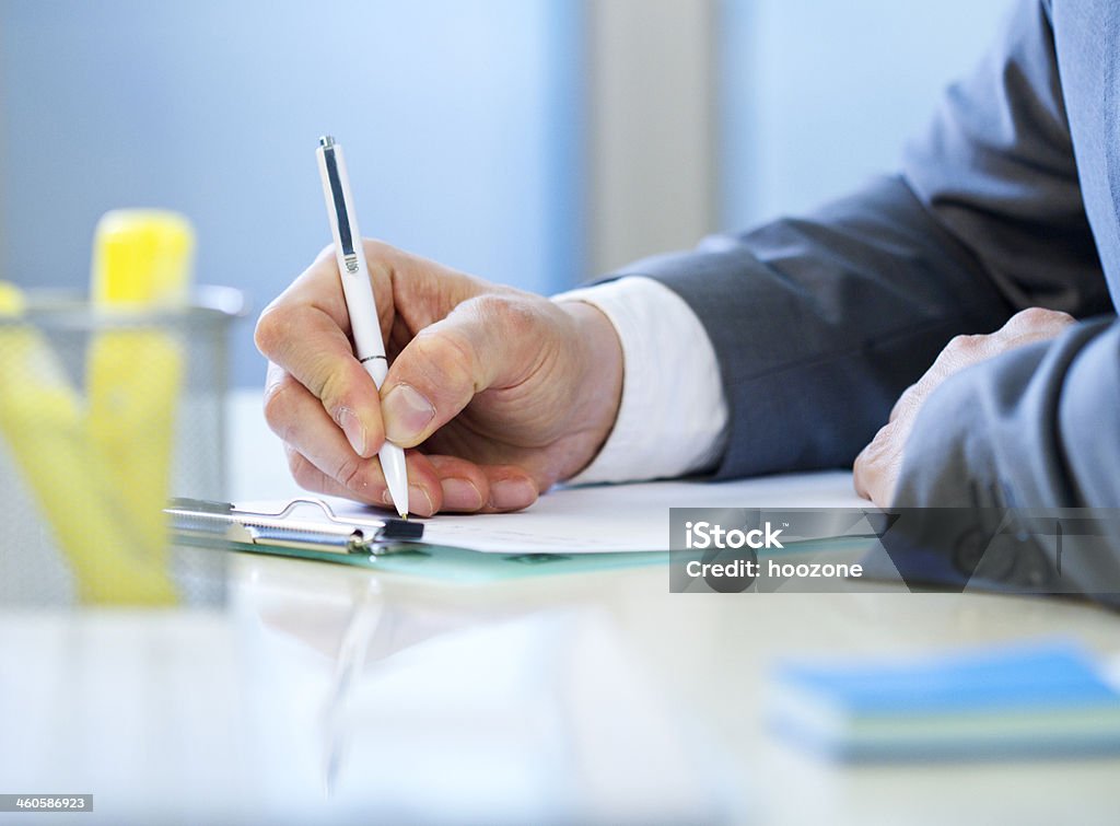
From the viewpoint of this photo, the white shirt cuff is 80.5 centimeters away.
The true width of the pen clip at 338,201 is 0.5 centimeters.
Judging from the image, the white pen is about 14.2 centimeters long.
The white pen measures 0.9 centimeters across.
